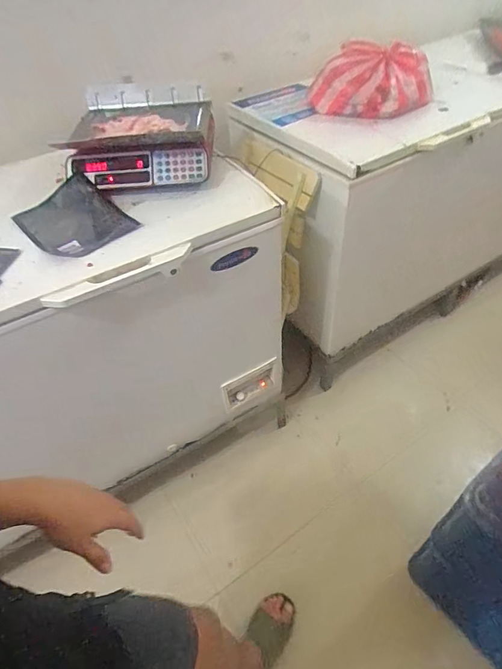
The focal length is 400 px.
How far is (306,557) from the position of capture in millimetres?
1341

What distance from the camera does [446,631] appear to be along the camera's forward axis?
1155 mm

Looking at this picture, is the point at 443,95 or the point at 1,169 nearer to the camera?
the point at 1,169

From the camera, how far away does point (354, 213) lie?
1.200 metres

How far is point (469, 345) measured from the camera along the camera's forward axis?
1880 mm

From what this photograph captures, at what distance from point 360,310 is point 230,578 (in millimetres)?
1059

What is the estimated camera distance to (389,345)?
187.8cm

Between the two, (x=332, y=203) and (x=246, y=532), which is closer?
(x=332, y=203)

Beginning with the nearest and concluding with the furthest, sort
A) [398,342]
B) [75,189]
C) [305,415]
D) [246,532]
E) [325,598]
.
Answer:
1. [75,189]
2. [325,598]
3. [246,532]
4. [305,415]
5. [398,342]

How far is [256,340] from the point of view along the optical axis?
1.224m

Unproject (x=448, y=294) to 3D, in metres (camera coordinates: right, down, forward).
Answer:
(0.929, -0.189, 1.883)

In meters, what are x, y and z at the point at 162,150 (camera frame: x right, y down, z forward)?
(-0.207, -0.432, 0.936)

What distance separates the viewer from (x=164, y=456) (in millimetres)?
1340

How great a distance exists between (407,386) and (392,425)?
0.212 metres

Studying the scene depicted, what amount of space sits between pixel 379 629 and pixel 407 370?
984mm

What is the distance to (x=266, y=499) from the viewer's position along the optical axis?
1.470 metres

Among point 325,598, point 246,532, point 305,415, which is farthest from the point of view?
point 305,415

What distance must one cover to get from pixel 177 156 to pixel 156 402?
0.710 m

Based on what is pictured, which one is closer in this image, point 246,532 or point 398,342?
point 246,532

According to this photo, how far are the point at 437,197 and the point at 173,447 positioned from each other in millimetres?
1241

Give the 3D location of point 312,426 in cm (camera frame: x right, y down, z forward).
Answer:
(25.4, 38.0, 164.1)

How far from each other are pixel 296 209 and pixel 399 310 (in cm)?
71.0

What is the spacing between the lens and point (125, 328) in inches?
39.74
